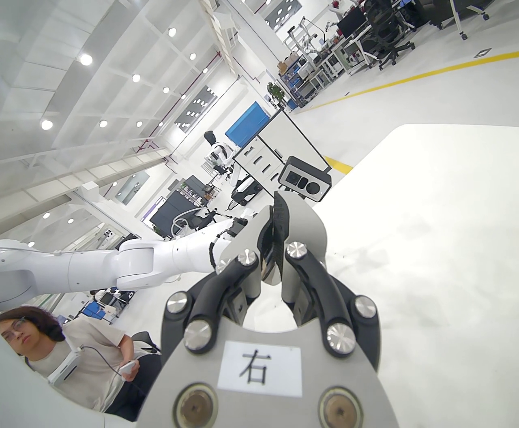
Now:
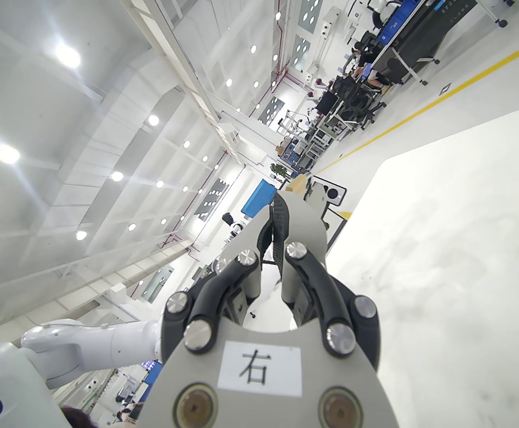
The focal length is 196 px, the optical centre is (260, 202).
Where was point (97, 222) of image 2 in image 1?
[64, 112]
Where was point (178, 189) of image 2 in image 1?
[158, 89]
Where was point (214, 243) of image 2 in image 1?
[194, 158]
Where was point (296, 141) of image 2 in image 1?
[303, 61]
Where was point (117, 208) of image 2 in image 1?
[86, 100]
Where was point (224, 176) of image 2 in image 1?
[213, 85]
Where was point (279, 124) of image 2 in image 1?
[289, 33]
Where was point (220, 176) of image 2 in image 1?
[208, 83]
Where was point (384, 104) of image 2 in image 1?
[413, 46]
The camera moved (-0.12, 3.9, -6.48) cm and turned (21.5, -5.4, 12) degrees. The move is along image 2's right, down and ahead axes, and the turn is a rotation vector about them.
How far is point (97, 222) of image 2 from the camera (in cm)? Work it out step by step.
Same point in image 1: (64, 112)
Lens distortion: too large to triangulate
Depth by eye ≈ 367.9 cm
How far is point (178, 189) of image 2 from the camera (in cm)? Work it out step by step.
Same point in image 1: (158, 89)
Lens distortion: too large to triangulate
Depth by eye ≈ 568.3 cm
